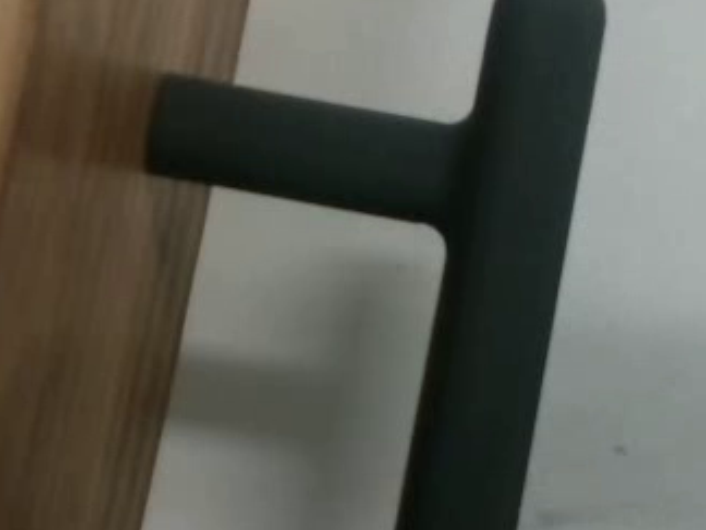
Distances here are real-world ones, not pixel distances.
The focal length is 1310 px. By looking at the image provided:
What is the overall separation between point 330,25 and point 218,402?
77 mm

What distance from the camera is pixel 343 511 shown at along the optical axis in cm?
24.4

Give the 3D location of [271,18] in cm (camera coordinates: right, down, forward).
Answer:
(-1.6, -4.8, 26.3)

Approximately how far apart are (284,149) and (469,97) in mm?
104

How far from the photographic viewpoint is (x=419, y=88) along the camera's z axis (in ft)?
0.850

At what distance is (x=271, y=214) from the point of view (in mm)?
255

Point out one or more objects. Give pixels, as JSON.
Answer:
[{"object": "drawer handle", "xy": [482, 391]}]

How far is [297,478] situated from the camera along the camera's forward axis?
9.66 inches

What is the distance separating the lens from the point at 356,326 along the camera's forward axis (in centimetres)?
25.1

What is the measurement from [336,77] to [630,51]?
5.7 cm

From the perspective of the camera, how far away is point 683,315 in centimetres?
24.5

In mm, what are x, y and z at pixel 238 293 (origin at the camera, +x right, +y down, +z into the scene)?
(-22, 5, 253)

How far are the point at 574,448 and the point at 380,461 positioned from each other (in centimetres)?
3.6

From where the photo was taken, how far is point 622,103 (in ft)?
0.839

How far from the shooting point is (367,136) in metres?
0.161
